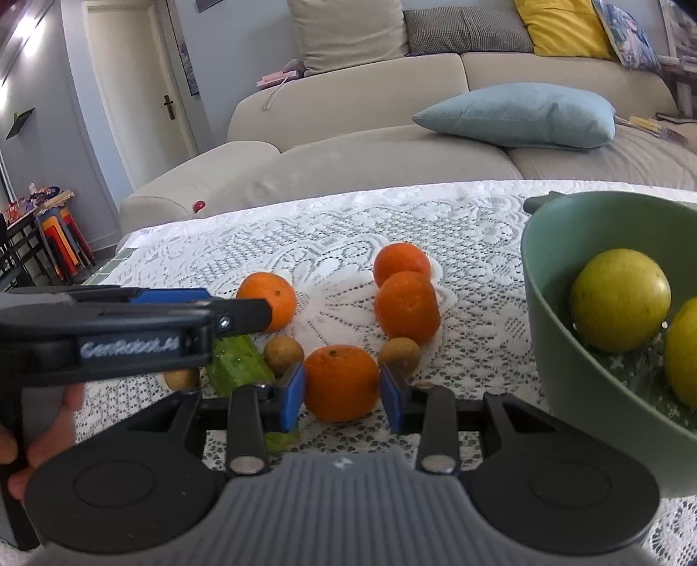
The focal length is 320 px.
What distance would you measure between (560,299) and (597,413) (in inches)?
4.43

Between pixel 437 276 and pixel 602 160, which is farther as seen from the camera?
pixel 602 160

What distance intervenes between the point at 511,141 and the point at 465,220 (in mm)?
386

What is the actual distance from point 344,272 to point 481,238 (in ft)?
0.459

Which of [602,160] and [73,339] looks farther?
[602,160]

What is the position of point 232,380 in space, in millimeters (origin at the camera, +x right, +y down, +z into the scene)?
(-61, 48, 167)

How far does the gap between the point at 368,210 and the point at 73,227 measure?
267.4 centimetres

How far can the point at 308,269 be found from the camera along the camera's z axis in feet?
1.054

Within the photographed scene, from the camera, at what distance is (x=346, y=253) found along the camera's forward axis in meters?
0.333

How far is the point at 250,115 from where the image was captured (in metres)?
1.170

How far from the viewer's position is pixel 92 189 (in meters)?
1.806

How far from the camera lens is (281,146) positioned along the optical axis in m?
1.188

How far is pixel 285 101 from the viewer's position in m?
1.116

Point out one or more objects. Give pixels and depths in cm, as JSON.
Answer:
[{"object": "green bowl", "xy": [562, 348], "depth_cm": 8.9}]

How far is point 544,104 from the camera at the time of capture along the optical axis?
46.6 cm

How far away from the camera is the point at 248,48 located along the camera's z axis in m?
1.150

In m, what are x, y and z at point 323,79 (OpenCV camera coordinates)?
(-0.082, -0.823, 1.062)

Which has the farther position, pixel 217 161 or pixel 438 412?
pixel 217 161
